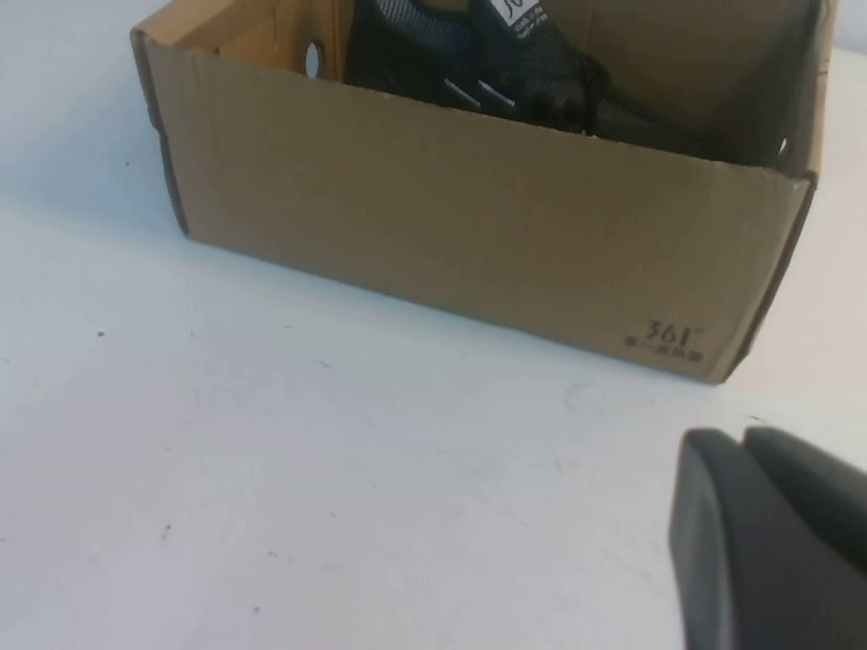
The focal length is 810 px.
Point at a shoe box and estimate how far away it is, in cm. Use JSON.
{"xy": [633, 253], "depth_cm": 36.9}
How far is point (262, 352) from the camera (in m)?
0.418
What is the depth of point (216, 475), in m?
0.363
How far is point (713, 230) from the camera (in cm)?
34.6
